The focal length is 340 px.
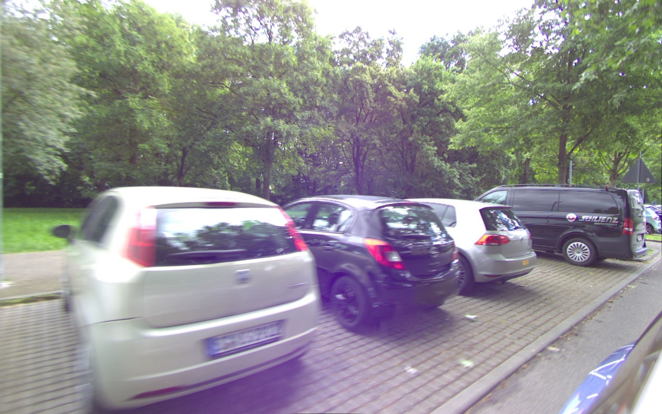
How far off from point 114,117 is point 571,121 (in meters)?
19.2

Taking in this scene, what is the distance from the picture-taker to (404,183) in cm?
2199

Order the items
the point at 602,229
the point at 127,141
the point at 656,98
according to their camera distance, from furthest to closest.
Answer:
1. the point at 127,141
2. the point at 656,98
3. the point at 602,229

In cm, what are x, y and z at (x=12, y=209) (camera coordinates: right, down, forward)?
(-2429, 51, 2646)

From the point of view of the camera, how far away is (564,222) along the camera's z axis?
846 centimetres

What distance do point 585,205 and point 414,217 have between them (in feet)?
20.7

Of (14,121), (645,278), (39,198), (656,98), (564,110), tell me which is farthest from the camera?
(39,198)

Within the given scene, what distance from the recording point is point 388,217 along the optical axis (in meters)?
4.04

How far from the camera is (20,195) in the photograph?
32.8 m

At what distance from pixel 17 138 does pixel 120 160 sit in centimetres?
755

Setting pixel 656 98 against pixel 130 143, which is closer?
pixel 656 98

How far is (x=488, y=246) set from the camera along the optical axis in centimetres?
518

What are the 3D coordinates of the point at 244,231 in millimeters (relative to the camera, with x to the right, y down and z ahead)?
(-689, 231, 2871)

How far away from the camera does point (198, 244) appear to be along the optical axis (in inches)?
135

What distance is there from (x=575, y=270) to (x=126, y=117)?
18.1m

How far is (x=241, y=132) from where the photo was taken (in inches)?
722

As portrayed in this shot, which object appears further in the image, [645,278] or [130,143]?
[130,143]

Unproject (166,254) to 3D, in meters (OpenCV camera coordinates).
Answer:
(-1.91, 0.59, 4.09)

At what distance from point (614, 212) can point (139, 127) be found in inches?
711

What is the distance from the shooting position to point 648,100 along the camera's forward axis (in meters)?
9.74

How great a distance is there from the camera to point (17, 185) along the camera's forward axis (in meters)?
31.8

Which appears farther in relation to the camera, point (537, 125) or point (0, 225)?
point (537, 125)

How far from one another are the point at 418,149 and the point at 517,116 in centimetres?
1021
